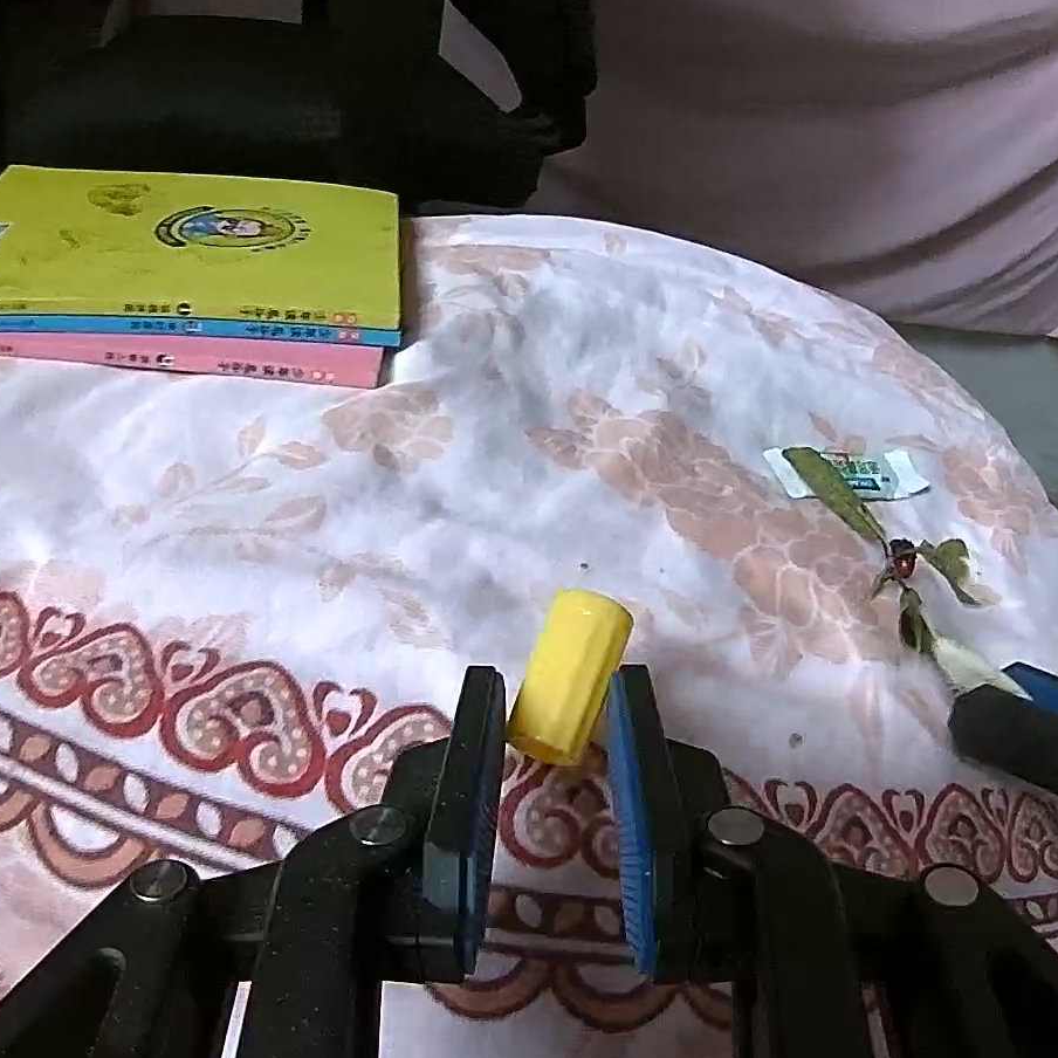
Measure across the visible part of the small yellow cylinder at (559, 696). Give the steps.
Real span: about 3.1 cm
Endpoints: (534, 758), (601, 594)
Apparent span = sqrt((601 - 534)^2 + (758 - 594)^2) = 177 px
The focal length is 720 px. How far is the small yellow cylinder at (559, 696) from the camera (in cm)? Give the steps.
Distance from the camera = focal length * real span / apparent span = 720 * 3.1 / 177 = 12.6 cm
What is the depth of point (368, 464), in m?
0.186
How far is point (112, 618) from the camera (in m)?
0.131
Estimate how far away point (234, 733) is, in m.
0.123
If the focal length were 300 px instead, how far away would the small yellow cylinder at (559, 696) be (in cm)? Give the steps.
Distance from the camera = focal length * real span / apparent span = 300 * 3.1 / 177 = 5.3 cm
